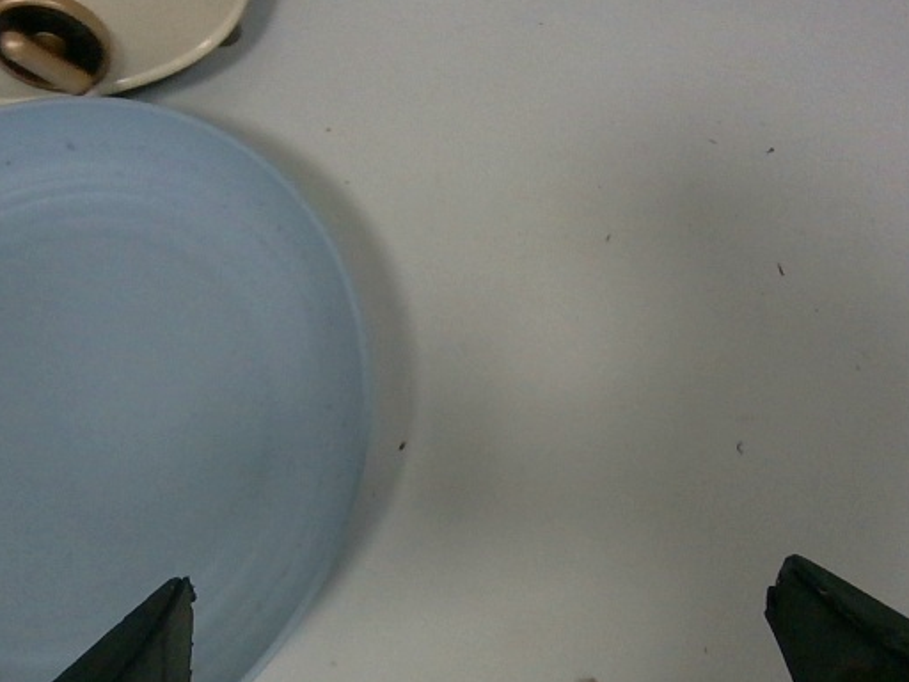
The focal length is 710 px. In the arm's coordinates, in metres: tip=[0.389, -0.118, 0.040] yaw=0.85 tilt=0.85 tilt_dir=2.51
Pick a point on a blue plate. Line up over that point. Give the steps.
Blue plate: pixel (96, 354)
Spot straight below the gripper: (456, 622)
Gap right in the image ≈ -0.124 m
Gap up in the image ≈ 0.087 m
Image right, in the arm's axes = (cos(yaw), sin(yaw)) = (cos(0.85), sin(0.85)) = (0.660, 0.751)
Image up, in the arm's axes = (-sin(yaw), cos(yaw)) = (-0.751, 0.660)
Move = gap right · image right + gap up · image up = -0.124 · (0.660, 0.751) + 0.087 · (-0.751, 0.660) = (-0.147, -0.036) m
Target = tip + move = (0.389, -0.118) + (-0.147, -0.036) = (0.242, -0.154) m
Length of the move = √((-0.147)² + (-0.036)²) = 0.151 m
Already lined up (within 0.02 m)? 0.151 ≥ 0.02, so no
